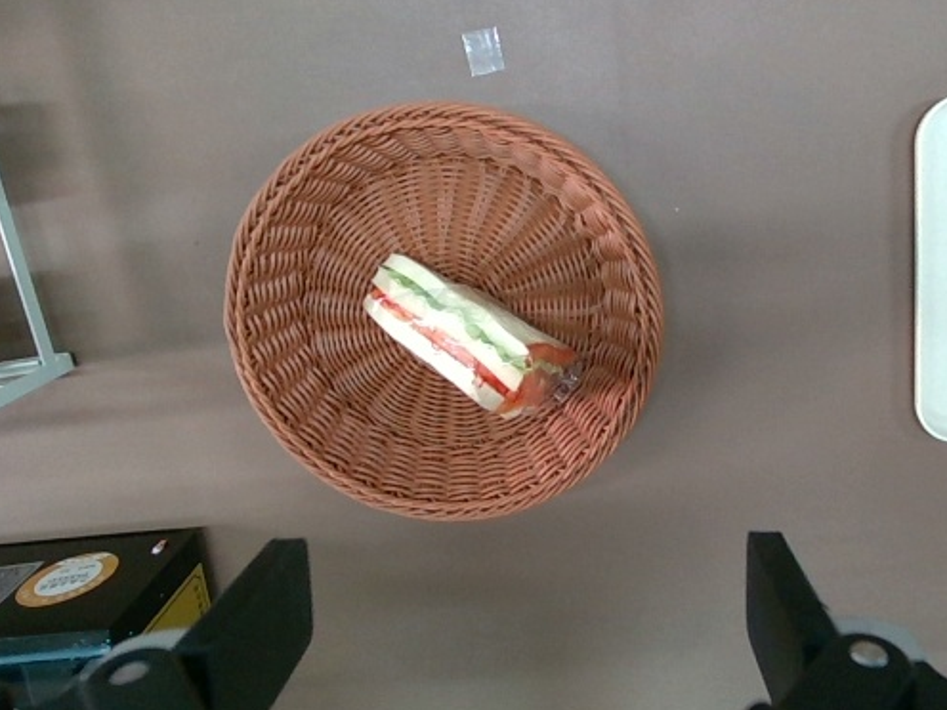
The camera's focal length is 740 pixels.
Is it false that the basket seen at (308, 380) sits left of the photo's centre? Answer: no
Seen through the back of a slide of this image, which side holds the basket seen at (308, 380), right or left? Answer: right
